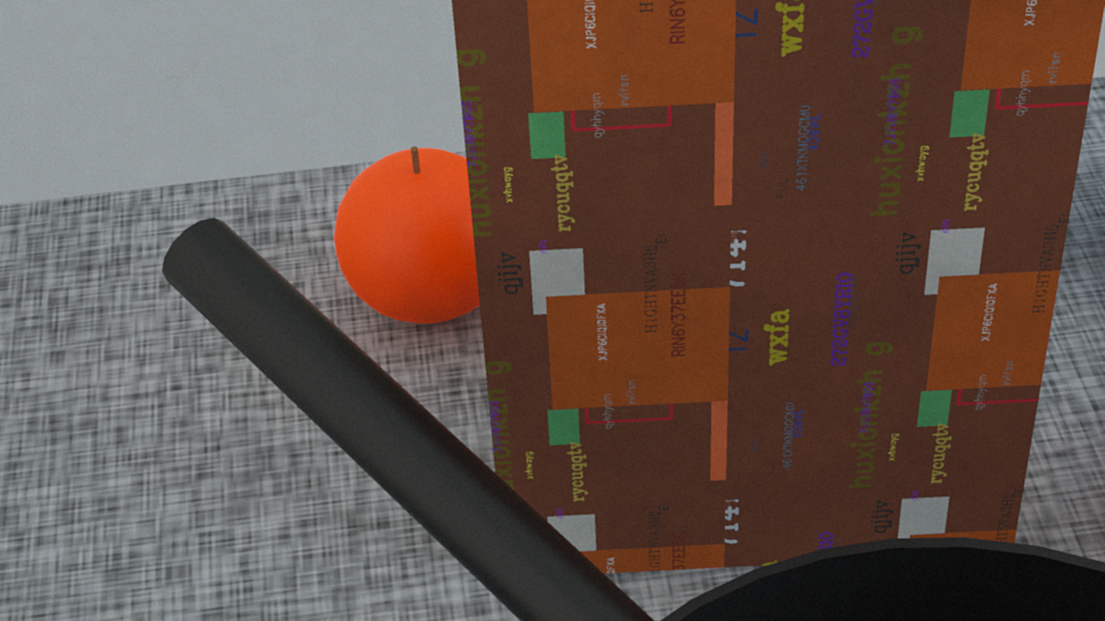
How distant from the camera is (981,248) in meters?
0.550

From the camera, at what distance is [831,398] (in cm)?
58.8

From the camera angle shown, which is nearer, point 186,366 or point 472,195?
point 472,195

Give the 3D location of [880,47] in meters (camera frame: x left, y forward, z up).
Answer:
(-0.081, 0.504, 0.065)

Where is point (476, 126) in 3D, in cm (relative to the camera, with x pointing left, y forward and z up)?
(1.9, 51.7, 4.6)

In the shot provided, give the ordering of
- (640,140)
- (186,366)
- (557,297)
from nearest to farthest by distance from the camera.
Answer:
(640,140), (557,297), (186,366)

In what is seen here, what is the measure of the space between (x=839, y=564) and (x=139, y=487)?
10.73 inches

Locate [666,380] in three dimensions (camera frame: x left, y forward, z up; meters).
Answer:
(-0.032, 0.581, -0.020)

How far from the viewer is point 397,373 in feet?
2.323

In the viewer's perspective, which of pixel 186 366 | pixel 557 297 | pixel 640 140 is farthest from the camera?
pixel 186 366

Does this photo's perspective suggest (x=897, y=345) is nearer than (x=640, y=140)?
No

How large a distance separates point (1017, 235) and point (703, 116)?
0.314 ft

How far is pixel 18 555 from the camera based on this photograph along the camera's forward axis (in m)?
0.655

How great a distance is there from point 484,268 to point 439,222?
0.139m

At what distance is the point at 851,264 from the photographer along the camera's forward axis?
55.3cm

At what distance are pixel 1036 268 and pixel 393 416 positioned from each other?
0.180 m

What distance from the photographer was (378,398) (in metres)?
0.514

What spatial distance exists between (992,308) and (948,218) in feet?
0.120

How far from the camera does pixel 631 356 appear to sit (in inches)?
22.61

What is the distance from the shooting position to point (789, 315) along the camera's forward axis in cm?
56.5

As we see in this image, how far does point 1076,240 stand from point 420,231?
0.240m

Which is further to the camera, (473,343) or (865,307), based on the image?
(473,343)

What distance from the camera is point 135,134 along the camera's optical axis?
6.404 ft
